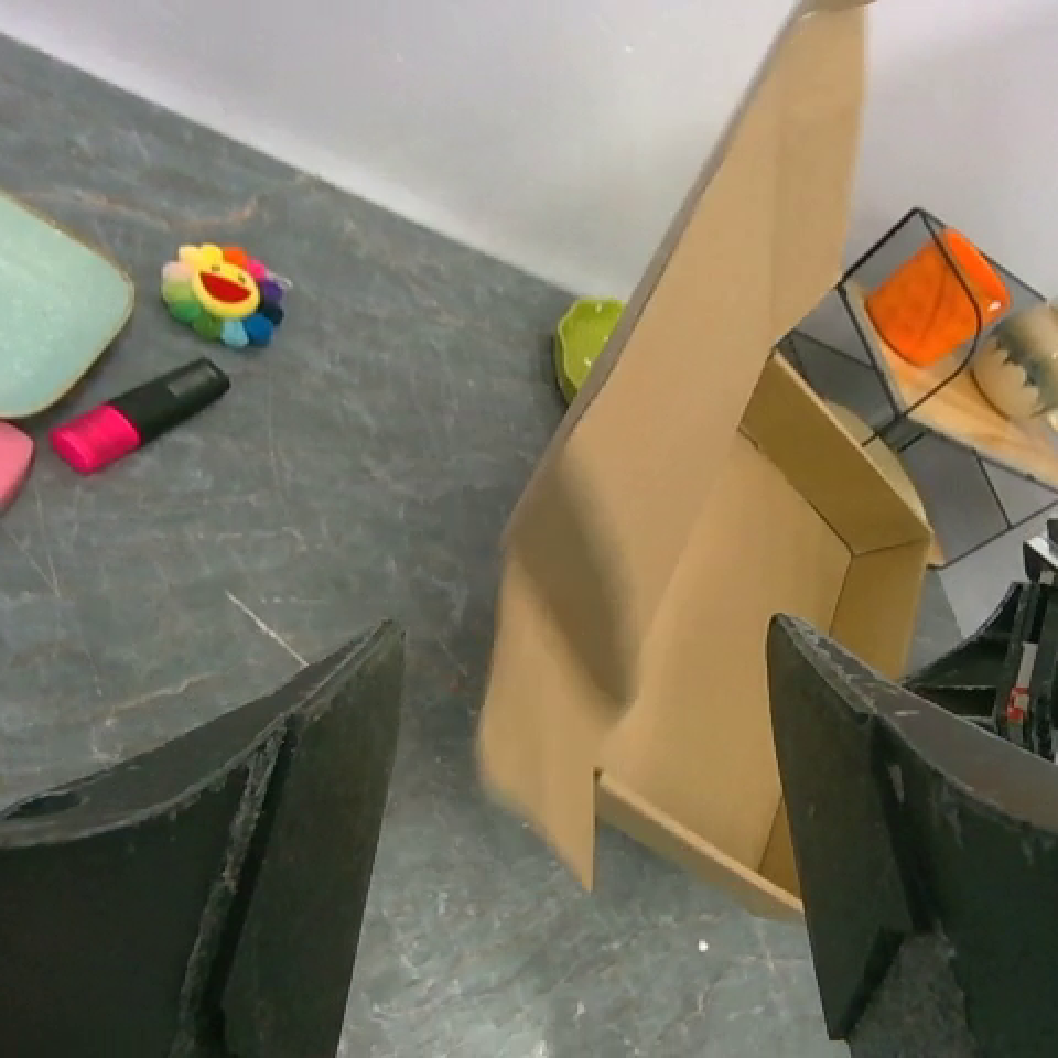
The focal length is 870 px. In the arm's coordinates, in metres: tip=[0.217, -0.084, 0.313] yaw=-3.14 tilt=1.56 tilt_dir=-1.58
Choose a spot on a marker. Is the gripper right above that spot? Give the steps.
Marker: at (124, 424)
Where the gripper would land: (138, 969)
Gap right in the picture ≈ -0.088 m
Gap up in the picture ≈ 0.241 m
Picture right, in the arm's axes = (cos(yaw), sin(yaw)) = (cos(-3.14), sin(-3.14)) = (-1.000, -0.002)
Picture up, in the arm's axes = (-sin(yaw), cos(yaw)) = (0.002, -1.000)
Move = gap right × picture right + gap up × picture up = -0.088 × (-1.000, -0.002) + 0.241 × (0.002, -1.000) = (0.088, -0.241) m
Target = tip + move = (0.217, -0.084) + (0.088, -0.241) = (0.305, -0.325) m
Length of the move = √(0.088² + (-0.241)²) = 0.257 m
Lined up (within 0.02 m)? 0.257 ≥ 0.02, so no
